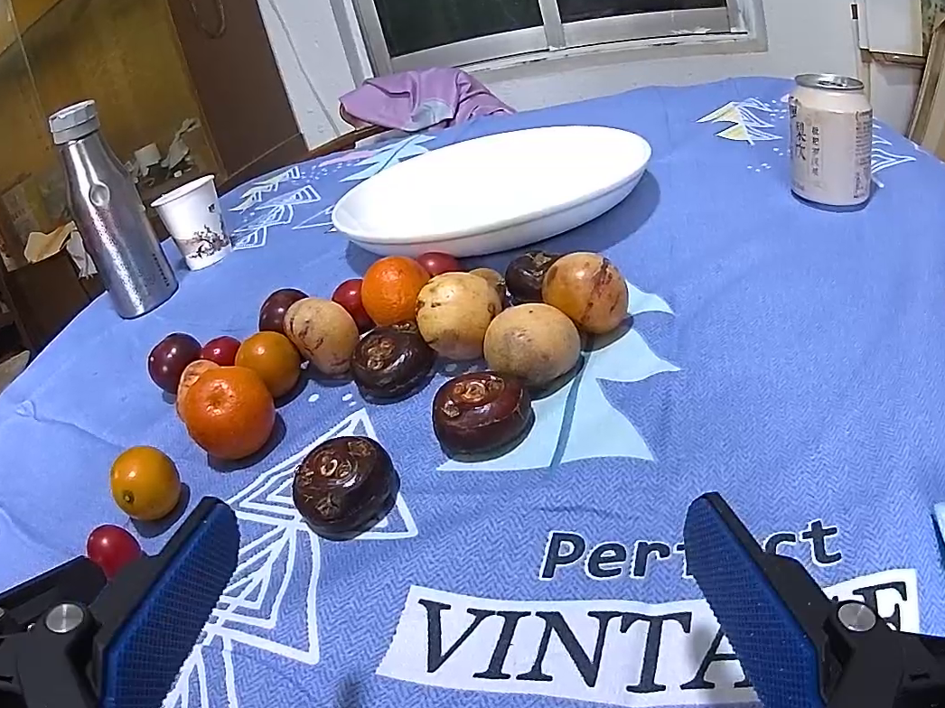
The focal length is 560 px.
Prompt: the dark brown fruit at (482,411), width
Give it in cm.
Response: 4.1 cm

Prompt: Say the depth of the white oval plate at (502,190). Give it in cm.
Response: 47.2 cm

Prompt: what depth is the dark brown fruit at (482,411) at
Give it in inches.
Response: 8.9 in

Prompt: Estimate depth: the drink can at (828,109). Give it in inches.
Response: 11.4 in

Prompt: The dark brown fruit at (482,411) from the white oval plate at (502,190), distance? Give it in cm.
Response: 29.5 cm

